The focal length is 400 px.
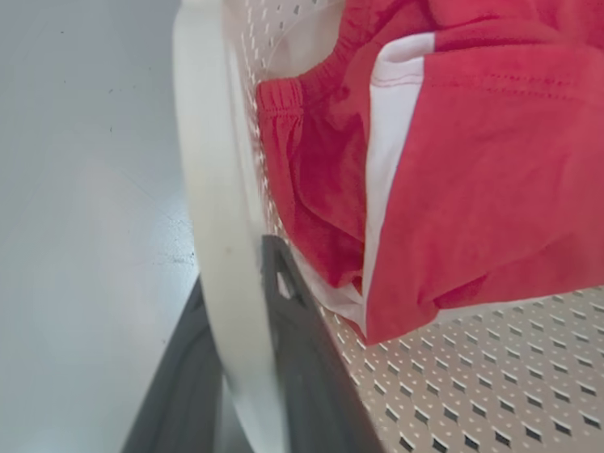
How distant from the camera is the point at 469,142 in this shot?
14.5cm

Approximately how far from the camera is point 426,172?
147 mm

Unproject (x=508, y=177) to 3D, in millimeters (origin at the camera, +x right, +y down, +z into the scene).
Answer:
(73, -17, 147)

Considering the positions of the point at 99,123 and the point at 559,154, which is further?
the point at 99,123

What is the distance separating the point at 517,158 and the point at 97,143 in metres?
0.237

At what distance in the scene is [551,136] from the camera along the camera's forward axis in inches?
5.78

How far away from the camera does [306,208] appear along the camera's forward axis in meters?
0.181

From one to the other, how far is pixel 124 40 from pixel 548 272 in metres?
0.266

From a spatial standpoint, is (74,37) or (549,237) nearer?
(549,237)

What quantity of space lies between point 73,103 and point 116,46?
46 millimetres

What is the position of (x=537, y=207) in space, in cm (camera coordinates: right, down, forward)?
(8.4, -0.7, 15.1)

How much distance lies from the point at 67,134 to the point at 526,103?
0.837 ft

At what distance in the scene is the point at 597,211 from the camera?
0.531 feet

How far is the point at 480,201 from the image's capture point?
148 millimetres

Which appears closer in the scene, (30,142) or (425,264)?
(425,264)

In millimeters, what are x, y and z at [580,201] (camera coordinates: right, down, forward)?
(104, -10, 157)

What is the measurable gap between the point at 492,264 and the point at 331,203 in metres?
0.066

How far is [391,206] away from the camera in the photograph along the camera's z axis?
14.9 cm

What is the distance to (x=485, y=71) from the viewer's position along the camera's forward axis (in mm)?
141

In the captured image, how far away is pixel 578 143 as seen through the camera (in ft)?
0.493

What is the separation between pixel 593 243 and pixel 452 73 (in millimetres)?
90
